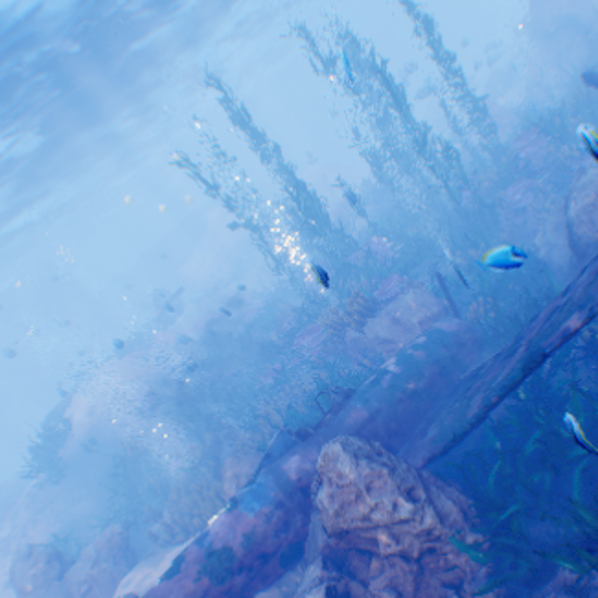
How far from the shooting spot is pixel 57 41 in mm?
21290

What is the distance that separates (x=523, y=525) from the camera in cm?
730

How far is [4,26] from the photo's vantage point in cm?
1801

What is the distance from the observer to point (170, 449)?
69.2ft

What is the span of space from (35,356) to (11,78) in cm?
3102

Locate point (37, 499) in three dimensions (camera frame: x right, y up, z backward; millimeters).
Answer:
(-9578, -7551, -21894)

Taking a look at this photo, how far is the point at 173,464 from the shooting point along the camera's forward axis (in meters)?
17.7

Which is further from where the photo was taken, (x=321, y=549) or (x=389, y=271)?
(x=389, y=271)

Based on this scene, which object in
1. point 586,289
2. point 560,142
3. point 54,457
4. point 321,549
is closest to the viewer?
point 586,289

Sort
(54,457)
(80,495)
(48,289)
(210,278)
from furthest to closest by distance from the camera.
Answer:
(48,289)
(210,278)
(54,457)
(80,495)

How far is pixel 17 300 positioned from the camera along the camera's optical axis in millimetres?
49669

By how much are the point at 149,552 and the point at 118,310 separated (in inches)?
1512

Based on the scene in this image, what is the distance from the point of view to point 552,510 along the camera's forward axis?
7.12 m

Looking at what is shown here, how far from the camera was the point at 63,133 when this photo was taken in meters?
30.7

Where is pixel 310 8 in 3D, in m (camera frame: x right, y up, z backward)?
(1.14, 21.90, -48.53)

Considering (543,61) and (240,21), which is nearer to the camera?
(543,61)

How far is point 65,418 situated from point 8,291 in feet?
98.3

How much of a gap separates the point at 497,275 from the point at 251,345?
37.7 ft

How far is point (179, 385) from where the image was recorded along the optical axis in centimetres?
2380

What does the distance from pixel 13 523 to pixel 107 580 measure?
8.72m

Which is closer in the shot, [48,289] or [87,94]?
[87,94]

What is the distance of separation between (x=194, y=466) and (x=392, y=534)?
992 cm

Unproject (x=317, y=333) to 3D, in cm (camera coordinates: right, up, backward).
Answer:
(60, -113, -1735)
